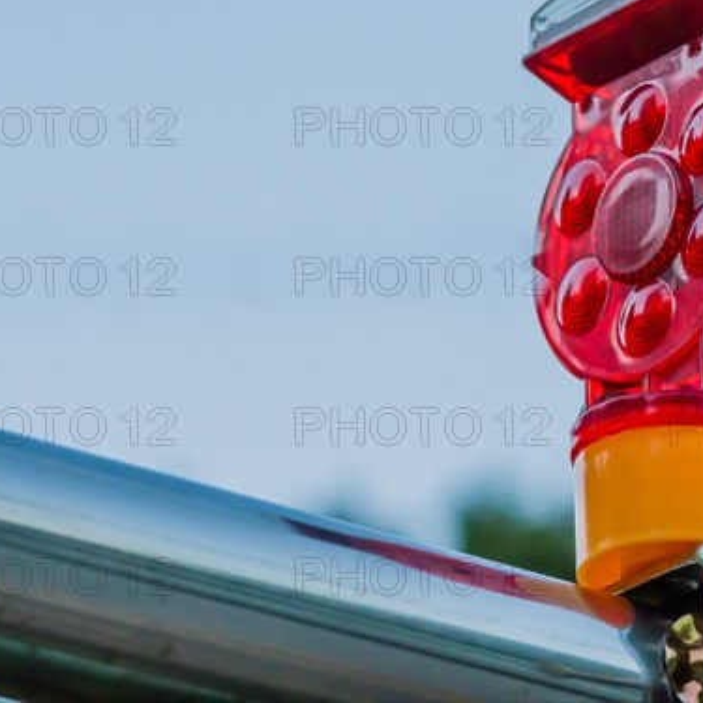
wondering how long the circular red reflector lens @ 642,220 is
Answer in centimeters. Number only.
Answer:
3.7
